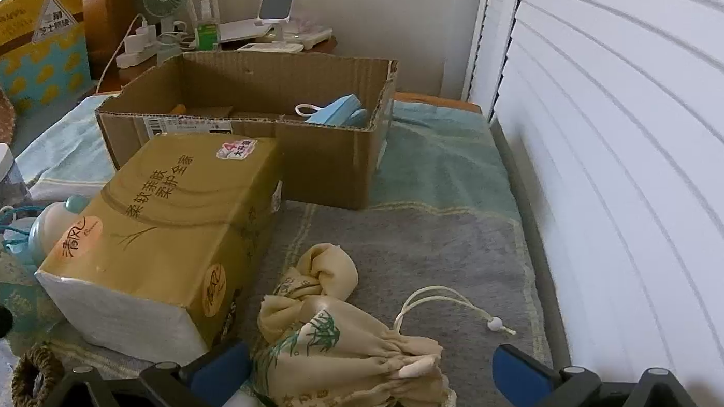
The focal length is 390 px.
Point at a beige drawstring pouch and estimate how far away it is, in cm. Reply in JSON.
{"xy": [341, 366], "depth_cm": 14.3}
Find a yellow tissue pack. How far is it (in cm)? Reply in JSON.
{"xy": [168, 231], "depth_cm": 15.7}
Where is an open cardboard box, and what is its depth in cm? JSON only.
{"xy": [328, 154], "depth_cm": 23.3}
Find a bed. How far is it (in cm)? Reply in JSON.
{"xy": [426, 252], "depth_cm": 23.4}
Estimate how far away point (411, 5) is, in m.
0.78
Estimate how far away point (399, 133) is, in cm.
34.4
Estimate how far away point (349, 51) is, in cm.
87.7
